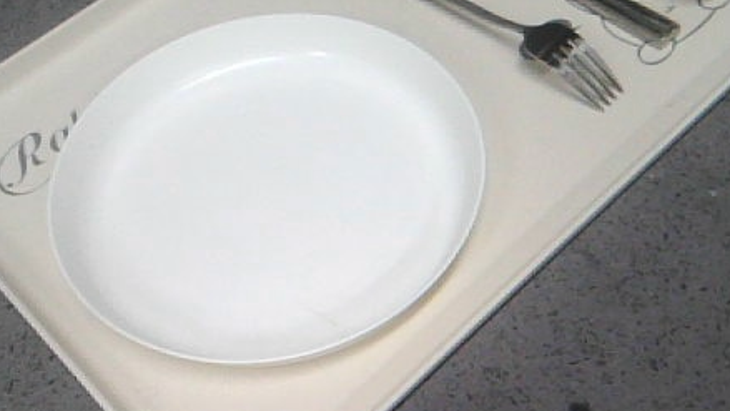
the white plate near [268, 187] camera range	36.4 cm
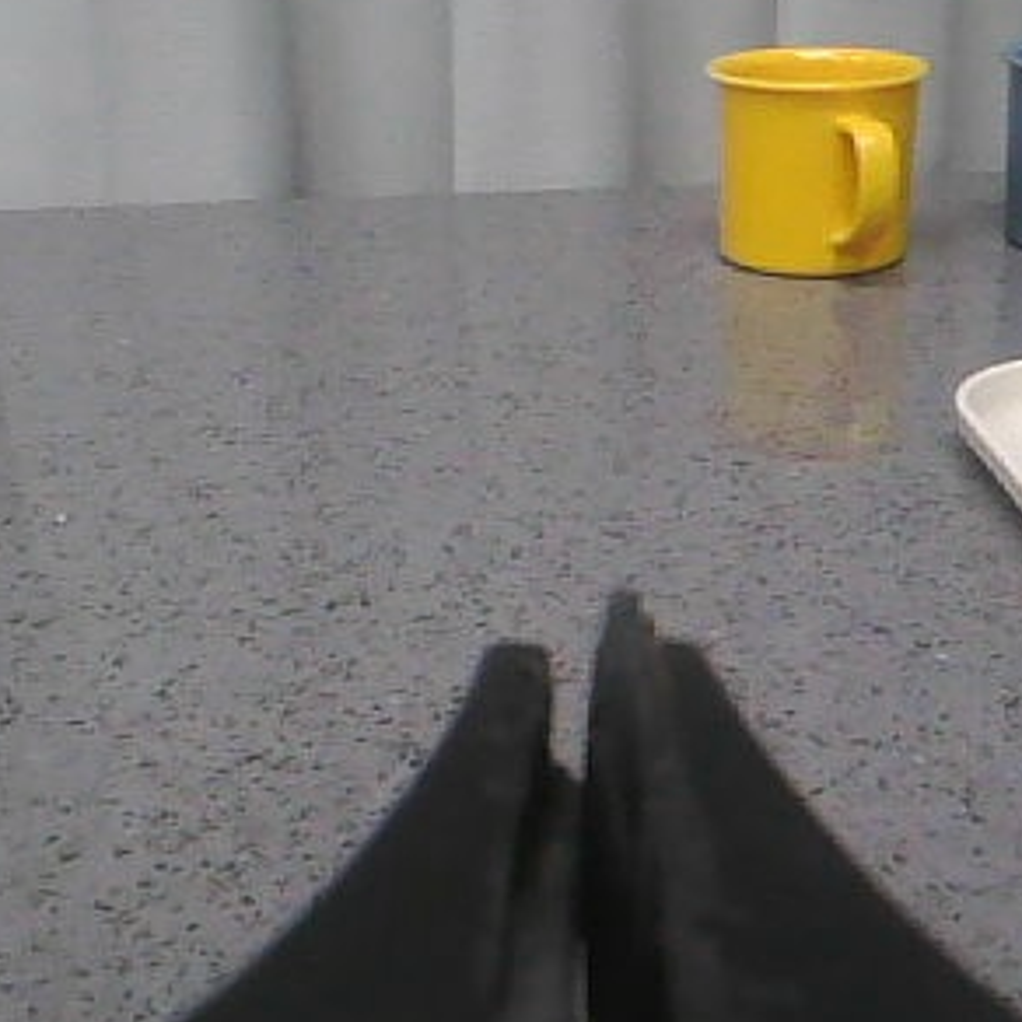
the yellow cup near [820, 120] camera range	56.9 cm
